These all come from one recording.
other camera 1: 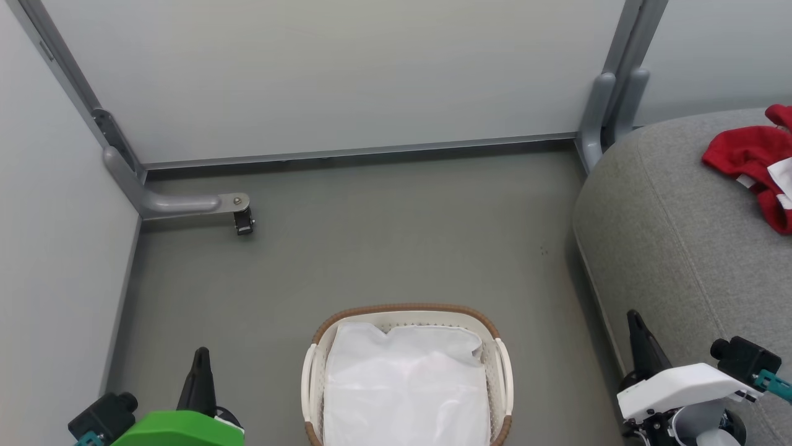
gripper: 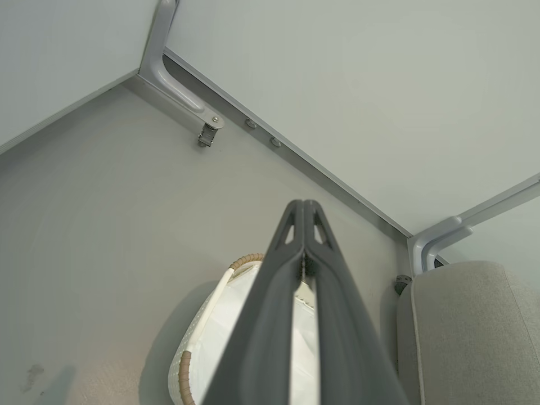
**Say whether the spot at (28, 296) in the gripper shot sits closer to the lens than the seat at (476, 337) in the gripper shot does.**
Yes.

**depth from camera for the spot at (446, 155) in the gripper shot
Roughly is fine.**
Roughly 68 centimeters.

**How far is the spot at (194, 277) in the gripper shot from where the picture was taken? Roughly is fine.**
Roughly 53 centimeters.

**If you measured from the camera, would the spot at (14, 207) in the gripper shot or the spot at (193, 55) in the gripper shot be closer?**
The spot at (14, 207) in the gripper shot.

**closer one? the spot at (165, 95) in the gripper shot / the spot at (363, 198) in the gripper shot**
The spot at (165, 95) in the gripper shot.

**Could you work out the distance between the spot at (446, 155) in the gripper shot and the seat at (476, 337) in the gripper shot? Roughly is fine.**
Roughly 44 centimeters.

